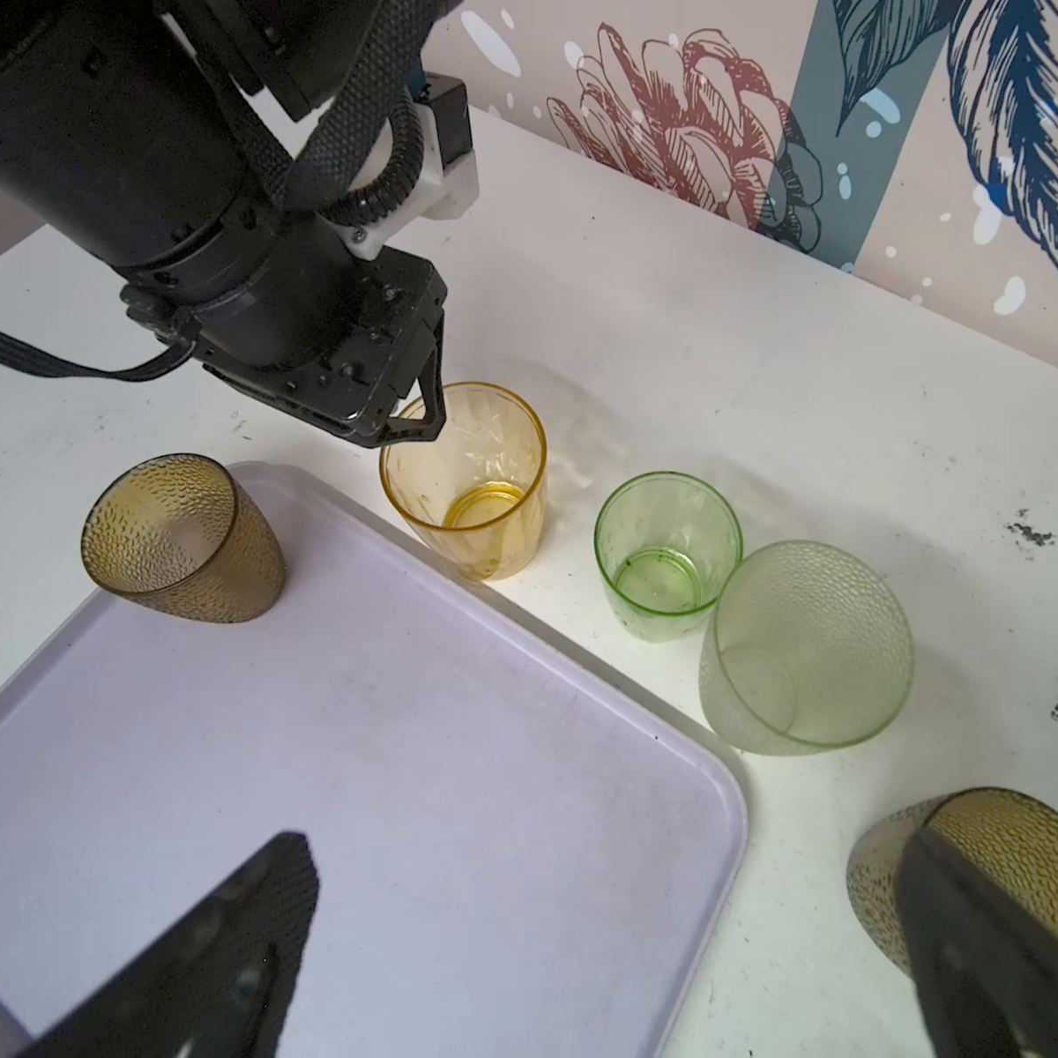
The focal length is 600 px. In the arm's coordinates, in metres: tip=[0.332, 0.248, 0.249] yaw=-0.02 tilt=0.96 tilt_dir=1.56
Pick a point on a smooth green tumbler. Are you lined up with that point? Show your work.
Smooth green tumbler: pixel (671, 541)
Going straight down, the gripper lands at: (607, 860)
Gap right in the picture ≈ 0.041 m
Gap up in the picture ≈ 0.163 m
Picture right, in the arm's axes = (cos(yaw), sin(yaw)) = (cos(-0.02), sin(-0.02)) = (1.000, -0.020)
Picture up, in the arm's axes = (-sin(yaw), cos(yaw)) = (0.020, 1.000)
Move = gap right × picture right + gap up × picture up = 0.041 × (1.000, -0.020) + 0.163 × (0.020, 1.000) = (0.044, 0.162) m
Goal = tip + move = (0.332, 0.248) + (0.044, 0.162) = (0.376, 0.410) m
Distance to move = √(0.044² + 0.162²) = 0.168 m
Lined up (within 0.02 m)? 0.168 ≥ 0.02, so no
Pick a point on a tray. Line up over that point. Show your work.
Tray: pixel (524, 828)
Going straight down, the gripper lands at: (607, 860)
Gap right in the picture ≈ -0.042 m
Gap up in the picture ≈ 0.013 m
Picture right, in the arm's axes = (cos(yaw), sin(yaw)) = (cos(-0.02), sin(-0.02)) = (1.000, -0.020)
Picture up, in the arm's axes = (-sin(yaw), cos(yaw)) = (0.020, 1.000)
Move = gap right × picture right + gap up × picture up = -0.042 × (1.000, -0.020) + 0.013 × (0.020, 1.000) = (-0.042, 0.014) m
Goal = tip + move = (0.332, 0.248) + (-0.042, 0.014) = (0.290, 0.262) m
Distance to move = √((-0.042)² + 0.014²) = 0.044 m
Lined up to begin with (within 0.02 m)? 0.044 ≥ 0.02, so no
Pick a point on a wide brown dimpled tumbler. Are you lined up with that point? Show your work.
Wide brown dimpled tumbler: pixel (177, 538)
Going straight down, the gripper lands at: (607, 860)
Gap right in the picture ≈ -0.245 m
Gap up in the picture ≈ 0.152 m
Picture right, in the arm's axes = (cos(yaw), sin(yaw)) = (cos(-0.02), sin(-0.02)) = (1.000, -0.020)
Picture up, in the arm's axes = (-sin(yaw), cos(yaw)) = (0.020, 1.000)
Move = gap right × picture right + gap up × picture up = -0.245 × (1.000, -0.020) + 0.152 × (0.020, 1.000) = (-0.242, 0.157) m
Goal = tip + move = (0.332, 0.248) + (-0.242, 0.157) = (0.090, 0.405) m
Distance to move = √((-0.242)² + 0.157²) = 0.288 m
Lined up (within 0.02 m)? 0.288 ≥ 0.02, so no
